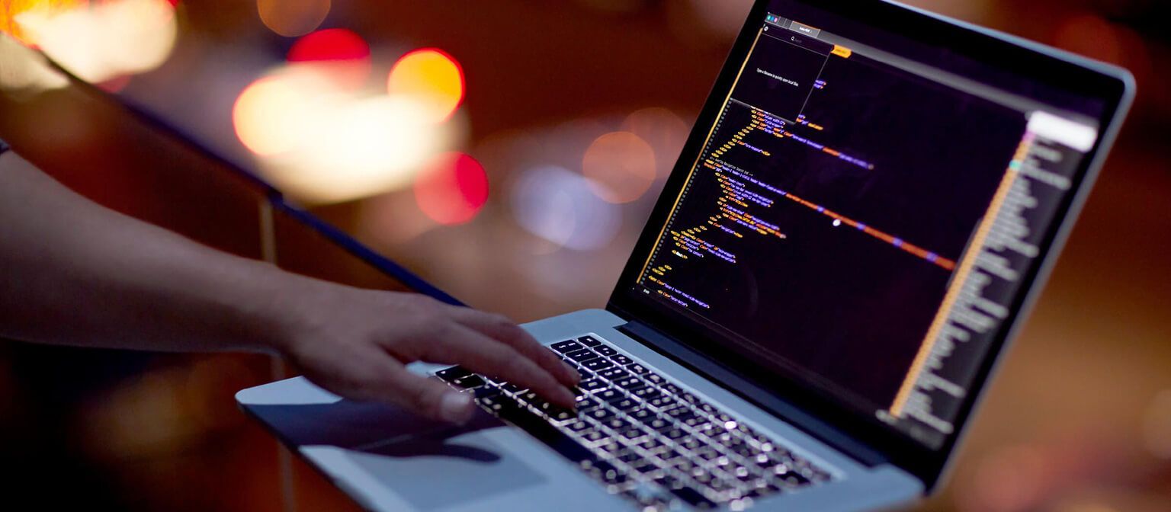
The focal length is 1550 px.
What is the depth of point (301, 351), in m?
0.94
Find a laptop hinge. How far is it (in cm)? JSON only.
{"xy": [751, 393], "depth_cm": 99.1}
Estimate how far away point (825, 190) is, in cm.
98.7
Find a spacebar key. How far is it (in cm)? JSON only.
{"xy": [548, 435], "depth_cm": 93.5}
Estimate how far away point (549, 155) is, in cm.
145.0
